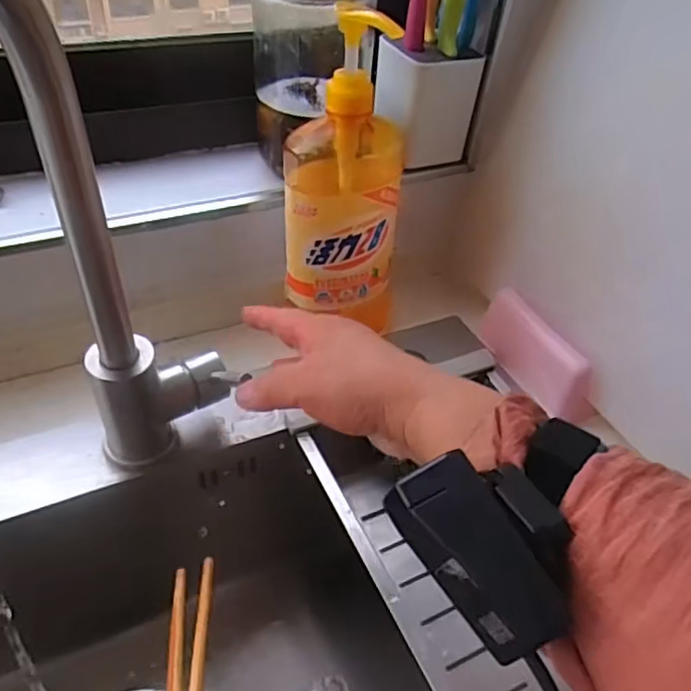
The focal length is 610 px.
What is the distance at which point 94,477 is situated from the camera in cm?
45.3

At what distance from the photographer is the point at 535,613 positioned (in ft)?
0.68

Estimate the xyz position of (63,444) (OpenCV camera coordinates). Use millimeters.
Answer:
(-220, 78, 475)

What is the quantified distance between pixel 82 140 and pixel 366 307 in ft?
1.08

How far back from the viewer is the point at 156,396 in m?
0.44

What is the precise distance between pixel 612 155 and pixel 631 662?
17.60 inches

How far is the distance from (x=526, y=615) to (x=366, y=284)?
0.36 m

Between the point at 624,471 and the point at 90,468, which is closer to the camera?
the point at 624,471

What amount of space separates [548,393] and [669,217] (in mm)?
172

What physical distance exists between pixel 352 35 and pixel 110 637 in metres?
0.55

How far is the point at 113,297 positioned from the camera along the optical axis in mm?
369

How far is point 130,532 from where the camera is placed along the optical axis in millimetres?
589

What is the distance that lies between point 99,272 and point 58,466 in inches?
7.26

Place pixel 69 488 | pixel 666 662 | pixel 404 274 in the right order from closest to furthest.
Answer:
pixel 666 662 → pixel 69 488 → pixel 404 274

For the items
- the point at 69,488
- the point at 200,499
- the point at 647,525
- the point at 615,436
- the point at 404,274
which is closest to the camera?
the point at 647,525

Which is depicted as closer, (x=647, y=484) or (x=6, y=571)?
(x=647, y=484)

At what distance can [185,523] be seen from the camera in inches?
24.34

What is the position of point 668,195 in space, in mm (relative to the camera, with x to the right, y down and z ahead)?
(261, -121, 492)

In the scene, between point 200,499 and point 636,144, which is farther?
point 200,499

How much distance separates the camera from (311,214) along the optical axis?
47.4cm

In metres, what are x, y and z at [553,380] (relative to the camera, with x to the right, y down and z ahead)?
(0.177, 0.029, 0.517)

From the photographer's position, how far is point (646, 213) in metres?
0.51

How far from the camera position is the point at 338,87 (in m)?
0.44
